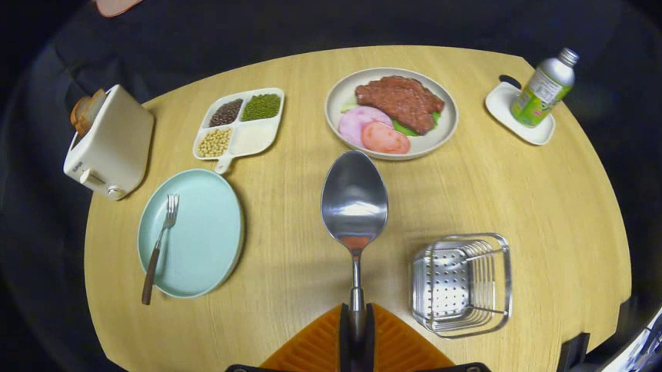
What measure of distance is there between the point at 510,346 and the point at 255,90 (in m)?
0.643

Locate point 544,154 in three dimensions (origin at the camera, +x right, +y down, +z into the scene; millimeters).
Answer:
(367, -73, 319)

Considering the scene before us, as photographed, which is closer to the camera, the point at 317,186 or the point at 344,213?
the point at 344,213

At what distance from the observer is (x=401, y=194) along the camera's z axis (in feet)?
1.065

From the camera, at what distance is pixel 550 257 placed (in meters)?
0.245

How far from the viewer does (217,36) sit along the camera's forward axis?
49.0cm

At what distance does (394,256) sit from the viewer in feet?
0.948

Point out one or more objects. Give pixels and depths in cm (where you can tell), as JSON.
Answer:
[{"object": "white toaster", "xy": [109, 143]}, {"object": "wire cutlery holder", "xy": [462, 283]}, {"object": "light blue plate", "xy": [204, 241], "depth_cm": 33.0}, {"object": "metal spoon", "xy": [355, 205], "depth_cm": 15.4}, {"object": "brown-handled fork", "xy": [160, 245], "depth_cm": 31.9}, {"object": "bottle", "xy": [544, 88], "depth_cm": 25.5}]

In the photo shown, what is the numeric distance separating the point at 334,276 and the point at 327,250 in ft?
0.123

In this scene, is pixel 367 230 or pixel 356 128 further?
pixel 356 128

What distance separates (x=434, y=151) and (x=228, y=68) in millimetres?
611

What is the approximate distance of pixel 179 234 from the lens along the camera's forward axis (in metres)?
0.342

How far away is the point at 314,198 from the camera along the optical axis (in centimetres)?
34.0

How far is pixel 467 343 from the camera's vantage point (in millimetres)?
218

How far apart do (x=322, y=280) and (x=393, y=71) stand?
40.6 centimetres

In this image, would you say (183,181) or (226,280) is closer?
(226,280)

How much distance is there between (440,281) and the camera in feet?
0.846

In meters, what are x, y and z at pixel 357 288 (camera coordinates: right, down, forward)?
(0.015, 0.068, 0.134)
